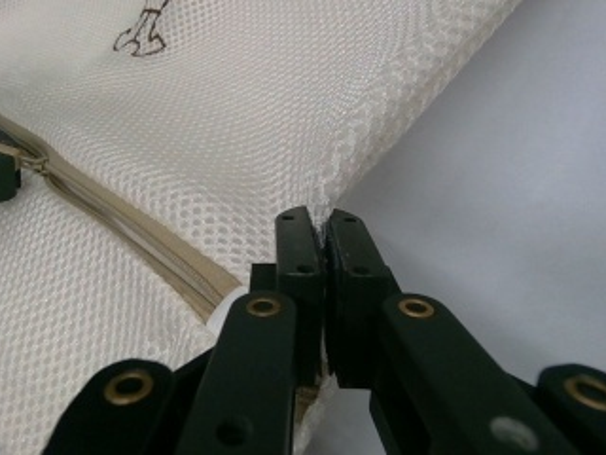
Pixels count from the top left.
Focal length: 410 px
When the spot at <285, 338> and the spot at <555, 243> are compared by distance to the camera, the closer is the spot at <285, 338>.
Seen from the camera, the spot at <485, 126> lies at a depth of 155 mm.
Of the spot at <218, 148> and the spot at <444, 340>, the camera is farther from the spot at <218, 148>.
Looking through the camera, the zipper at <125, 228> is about 148 mm away.
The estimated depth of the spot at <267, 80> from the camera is 182 mm.
